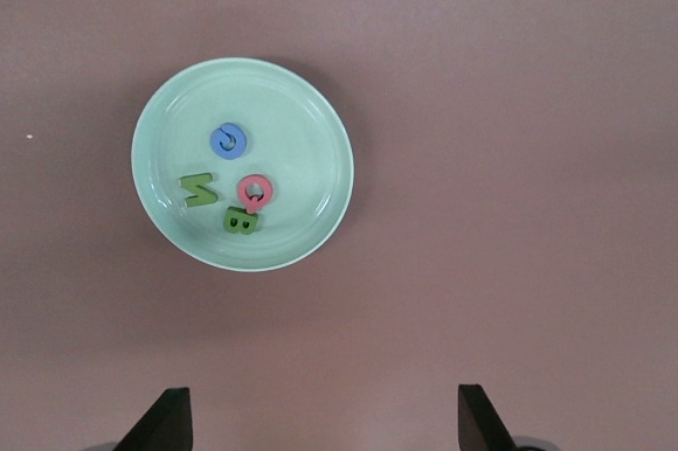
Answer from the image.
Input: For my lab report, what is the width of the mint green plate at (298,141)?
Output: about 19.6 cm
